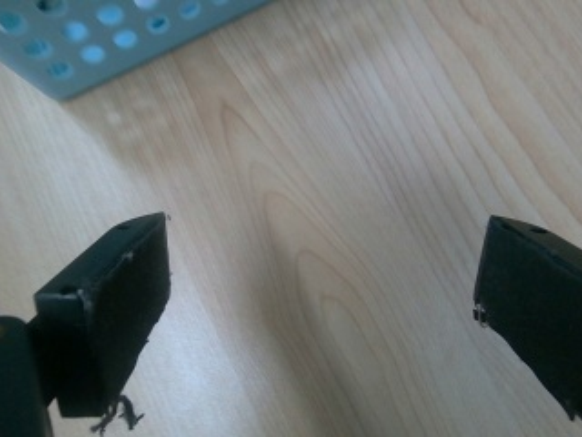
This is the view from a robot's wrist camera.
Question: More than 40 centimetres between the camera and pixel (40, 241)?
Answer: no

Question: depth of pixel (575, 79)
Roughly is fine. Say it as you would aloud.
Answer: nineteen centimetres

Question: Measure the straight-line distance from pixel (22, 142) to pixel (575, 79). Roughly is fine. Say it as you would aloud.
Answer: twenty-six centimetres

